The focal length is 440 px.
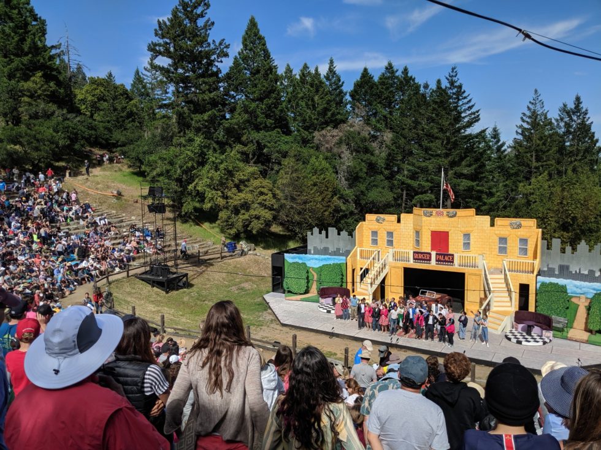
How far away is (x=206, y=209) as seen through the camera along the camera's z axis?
3828 cm

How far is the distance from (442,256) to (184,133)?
27.3m

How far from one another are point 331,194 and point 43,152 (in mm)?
24356

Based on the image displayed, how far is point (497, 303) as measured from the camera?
20.5m

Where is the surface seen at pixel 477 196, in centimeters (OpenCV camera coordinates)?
(1657, -270, 4141)

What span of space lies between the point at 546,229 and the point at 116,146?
43044 millimetres

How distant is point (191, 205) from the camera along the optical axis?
38.1m

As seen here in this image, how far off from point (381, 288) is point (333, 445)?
22515 mm

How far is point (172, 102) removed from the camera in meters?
39.9

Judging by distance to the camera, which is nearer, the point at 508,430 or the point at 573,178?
the point at 508,430

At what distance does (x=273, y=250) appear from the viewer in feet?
124

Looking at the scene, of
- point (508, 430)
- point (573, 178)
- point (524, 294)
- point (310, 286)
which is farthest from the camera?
point (573, 178)

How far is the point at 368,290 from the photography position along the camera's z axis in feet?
76.0

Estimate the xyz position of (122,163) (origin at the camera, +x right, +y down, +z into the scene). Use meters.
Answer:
(-18.42, -6.36, 45.88)

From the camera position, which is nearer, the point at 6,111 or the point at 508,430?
the point at 508,430

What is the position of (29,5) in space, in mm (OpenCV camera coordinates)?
(-26771, -21769, 43719)

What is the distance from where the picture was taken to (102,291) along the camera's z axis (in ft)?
74.4

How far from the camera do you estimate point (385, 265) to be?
24312mm

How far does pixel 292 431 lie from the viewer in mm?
3041

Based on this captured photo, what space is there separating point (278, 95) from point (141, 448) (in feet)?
148

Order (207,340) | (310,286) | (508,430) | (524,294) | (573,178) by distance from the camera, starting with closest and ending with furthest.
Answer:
(508,430) → (207,340) → (524,294) → (310,286) → (573,178)

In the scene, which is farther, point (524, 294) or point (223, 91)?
point (223, 91)

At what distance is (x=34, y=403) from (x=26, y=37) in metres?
51.5
